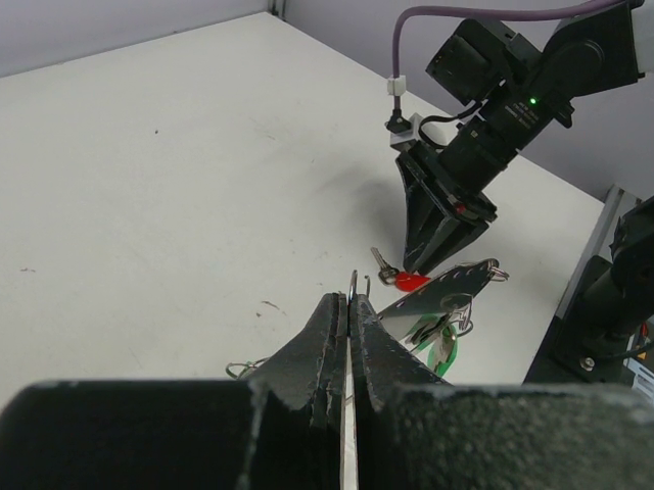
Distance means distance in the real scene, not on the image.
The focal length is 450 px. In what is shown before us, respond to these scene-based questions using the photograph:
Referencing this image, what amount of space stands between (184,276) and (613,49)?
0.395 meters

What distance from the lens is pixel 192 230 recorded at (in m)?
0.458

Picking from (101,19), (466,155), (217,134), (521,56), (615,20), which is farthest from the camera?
(101,19)

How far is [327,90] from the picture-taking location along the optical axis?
691 millimetres

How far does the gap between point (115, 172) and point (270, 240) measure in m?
0.187

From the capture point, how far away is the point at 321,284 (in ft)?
1.448

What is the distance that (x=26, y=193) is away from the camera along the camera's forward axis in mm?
450

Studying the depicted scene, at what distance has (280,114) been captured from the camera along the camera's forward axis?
0.622m

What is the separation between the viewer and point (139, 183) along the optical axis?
0.489 meters

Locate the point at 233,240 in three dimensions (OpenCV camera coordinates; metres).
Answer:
(-0.094, -0.005, 0.458)

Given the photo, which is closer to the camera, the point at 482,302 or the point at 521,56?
the point at 521,56

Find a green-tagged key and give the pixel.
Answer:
(441, 347)

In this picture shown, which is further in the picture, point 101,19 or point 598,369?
point 101,19

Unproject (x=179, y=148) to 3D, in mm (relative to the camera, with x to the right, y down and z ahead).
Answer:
(-174, -114, 537)

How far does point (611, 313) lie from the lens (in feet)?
1.437

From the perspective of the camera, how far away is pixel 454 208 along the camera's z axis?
401mm

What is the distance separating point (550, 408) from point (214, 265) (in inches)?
16.51

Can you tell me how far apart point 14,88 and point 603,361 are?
29.18 inches
